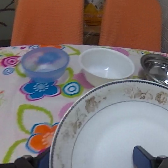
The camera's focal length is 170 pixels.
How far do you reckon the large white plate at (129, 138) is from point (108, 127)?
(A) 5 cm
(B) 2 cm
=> B
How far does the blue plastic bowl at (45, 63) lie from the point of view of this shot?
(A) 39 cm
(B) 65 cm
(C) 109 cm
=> A
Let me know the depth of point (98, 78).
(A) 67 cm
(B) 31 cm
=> B
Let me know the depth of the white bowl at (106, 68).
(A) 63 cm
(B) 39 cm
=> B
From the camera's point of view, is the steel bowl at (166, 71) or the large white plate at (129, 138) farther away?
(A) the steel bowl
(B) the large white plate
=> A
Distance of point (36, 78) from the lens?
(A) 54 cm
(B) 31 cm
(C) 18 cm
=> B
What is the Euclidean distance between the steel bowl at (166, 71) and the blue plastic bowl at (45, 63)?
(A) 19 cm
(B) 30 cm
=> B
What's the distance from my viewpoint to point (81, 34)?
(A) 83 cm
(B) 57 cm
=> A
